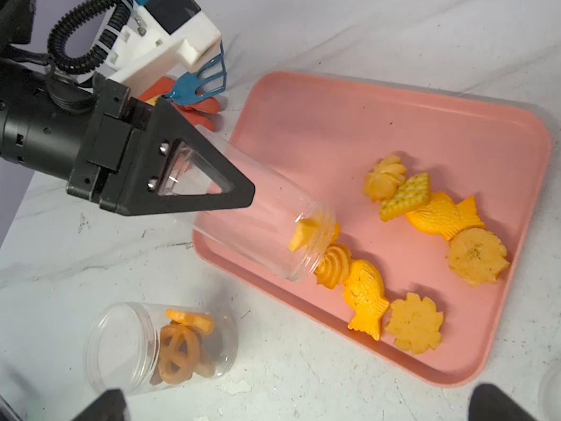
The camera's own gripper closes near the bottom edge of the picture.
Query: How far does the TCP still need to travel forward to reach the level of the pink tray at <483, 147> (centimetres)?
Result: 23.6 cm from the fingertips.
Query: The pink tray at <483, 147> is on the left or the right of the end effector?
Result: Right!
